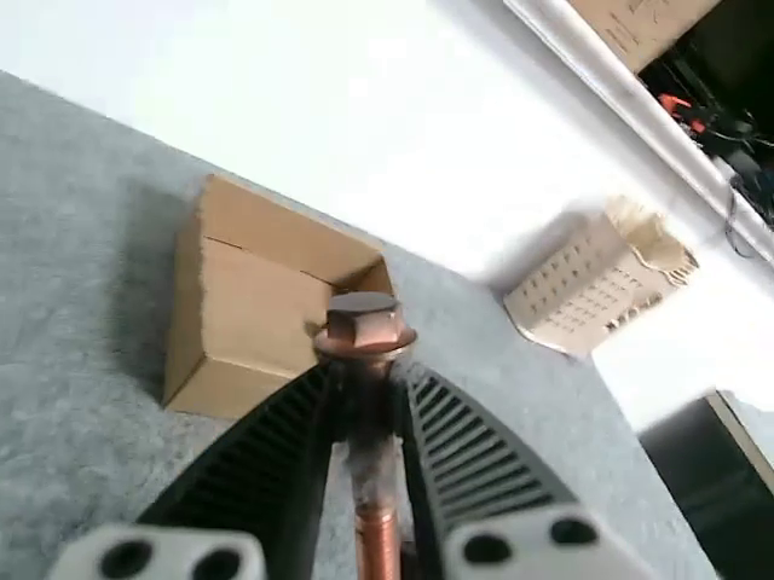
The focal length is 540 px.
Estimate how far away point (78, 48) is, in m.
0.36
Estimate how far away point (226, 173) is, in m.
0.46
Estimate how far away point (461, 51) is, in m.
0.43
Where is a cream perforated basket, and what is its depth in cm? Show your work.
Pixel: (622, 265)
Edge pixels: (536, 341), (663, 230)
Span in the image = √((663 - 536)² + (341 - 230)²) = 169 px
Physical span ≈ 18.7 cm
Depth = focal length × physical span / span in the image = 540 × 18.7 / 169 = 59.8 cm
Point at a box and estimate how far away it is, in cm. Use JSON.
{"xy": [259, 266], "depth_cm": 40.5}
